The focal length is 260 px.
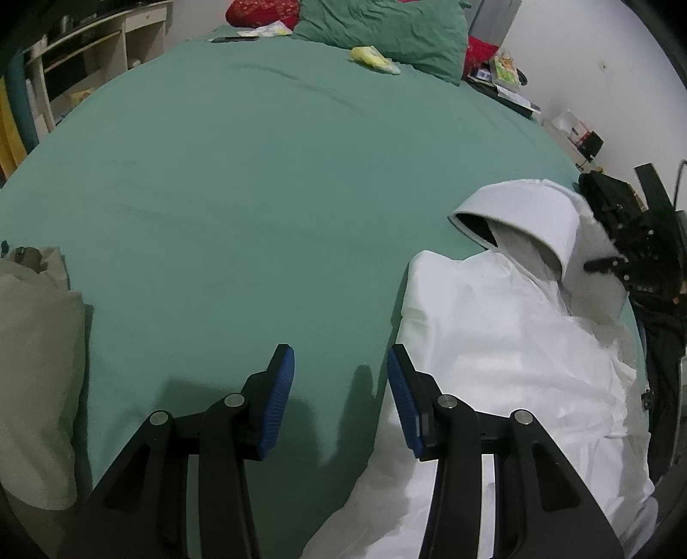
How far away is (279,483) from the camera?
0.106 meters

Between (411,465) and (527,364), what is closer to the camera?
(411,465)

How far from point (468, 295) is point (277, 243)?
0.457 ft

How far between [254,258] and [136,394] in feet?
0.378

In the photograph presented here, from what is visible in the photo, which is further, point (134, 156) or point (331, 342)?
point (134, 156)

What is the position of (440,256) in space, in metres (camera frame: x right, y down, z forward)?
(0.077, -0.020, 0.195)

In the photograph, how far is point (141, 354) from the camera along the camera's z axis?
4.71 inches

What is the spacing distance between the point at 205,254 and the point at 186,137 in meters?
0.167

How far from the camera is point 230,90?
29.4cm

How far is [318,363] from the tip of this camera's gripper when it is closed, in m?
0.020

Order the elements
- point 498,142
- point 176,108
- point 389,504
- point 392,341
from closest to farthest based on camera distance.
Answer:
point 389,504, point 392,341, point 176,108, point 498,142

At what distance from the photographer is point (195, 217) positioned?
0.173m

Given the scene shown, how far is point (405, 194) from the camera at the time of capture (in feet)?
0.772

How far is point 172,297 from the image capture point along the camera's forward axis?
0.464ft

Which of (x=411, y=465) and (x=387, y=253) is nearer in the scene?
(x=411, y=465)

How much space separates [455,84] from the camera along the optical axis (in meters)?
0.639

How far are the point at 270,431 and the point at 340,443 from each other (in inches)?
2.64

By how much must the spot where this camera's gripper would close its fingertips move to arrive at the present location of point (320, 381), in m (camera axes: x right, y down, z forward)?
(-0.011, 0.019, 0.008)

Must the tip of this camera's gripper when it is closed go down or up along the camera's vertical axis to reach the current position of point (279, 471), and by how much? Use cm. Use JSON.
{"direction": "down", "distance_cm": 6.2}

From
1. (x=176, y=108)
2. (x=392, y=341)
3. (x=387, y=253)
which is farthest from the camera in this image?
(x=176, y=108)

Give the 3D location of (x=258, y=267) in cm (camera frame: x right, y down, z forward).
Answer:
(-5.3, -1.0, 16.5)

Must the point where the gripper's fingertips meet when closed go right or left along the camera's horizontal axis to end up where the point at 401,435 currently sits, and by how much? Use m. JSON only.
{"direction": "right", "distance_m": 0.033}

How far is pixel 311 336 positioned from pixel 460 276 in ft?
0.380

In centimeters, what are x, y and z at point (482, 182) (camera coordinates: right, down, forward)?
(18.3, -12.9, 29.0)

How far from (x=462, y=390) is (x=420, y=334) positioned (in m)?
0.047

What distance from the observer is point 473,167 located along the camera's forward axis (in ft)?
1.008

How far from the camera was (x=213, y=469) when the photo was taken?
0.047 meters
